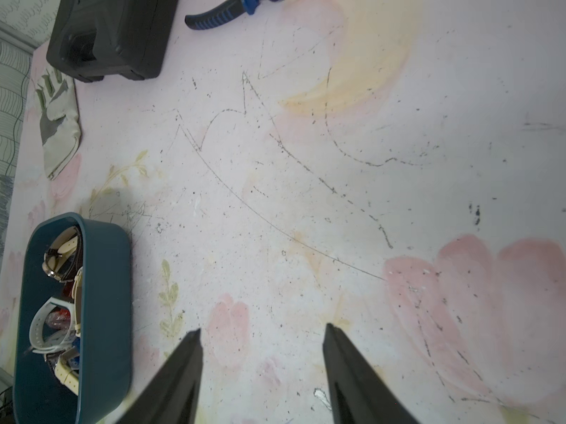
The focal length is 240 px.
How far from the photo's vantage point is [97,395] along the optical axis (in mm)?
243

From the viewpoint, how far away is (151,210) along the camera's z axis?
0.310m

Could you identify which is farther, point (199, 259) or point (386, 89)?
point (199, 259)

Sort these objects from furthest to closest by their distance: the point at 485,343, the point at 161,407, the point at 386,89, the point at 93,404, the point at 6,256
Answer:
the point at 6,256
the point at 93,404
the point at 386,89
the point at 485,343
the point at 161,407

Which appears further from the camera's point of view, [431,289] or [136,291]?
[136,291]

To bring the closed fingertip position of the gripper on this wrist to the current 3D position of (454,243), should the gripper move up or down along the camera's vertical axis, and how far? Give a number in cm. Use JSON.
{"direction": "up", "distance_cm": 2.8}

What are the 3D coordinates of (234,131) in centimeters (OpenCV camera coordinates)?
(-5.8, -8.8, 27.0)

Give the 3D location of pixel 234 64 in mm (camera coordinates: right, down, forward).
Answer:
(-60, -166, 280)

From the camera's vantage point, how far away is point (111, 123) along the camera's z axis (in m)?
0.373

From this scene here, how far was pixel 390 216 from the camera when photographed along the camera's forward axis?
0.654 ft

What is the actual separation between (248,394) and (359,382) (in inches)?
8.09

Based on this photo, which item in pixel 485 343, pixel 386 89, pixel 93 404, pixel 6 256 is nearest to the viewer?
pixel 485 343

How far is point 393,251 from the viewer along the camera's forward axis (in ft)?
0.644

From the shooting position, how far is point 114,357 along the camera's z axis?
269 millimetres

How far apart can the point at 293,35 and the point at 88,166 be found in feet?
1.291

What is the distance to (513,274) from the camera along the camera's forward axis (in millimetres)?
169

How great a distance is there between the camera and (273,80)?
0.256 m

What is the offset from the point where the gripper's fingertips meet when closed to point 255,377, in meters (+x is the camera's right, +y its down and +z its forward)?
(-0.018, 0.097, 0.131)

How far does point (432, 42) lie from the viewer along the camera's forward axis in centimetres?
20.1

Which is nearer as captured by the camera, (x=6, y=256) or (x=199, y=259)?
(x=199, y=259)

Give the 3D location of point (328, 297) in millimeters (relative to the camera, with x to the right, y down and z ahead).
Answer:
(38, 68, 210)

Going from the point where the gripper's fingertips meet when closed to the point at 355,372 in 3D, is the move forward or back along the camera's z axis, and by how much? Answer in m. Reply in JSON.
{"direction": "back", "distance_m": 0.023}

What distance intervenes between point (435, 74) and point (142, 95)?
14.75 inches

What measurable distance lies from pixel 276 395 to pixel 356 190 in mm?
185

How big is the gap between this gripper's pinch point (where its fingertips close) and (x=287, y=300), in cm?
13.1

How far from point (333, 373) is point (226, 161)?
22.6cm

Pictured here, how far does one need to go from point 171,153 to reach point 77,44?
0.253 m
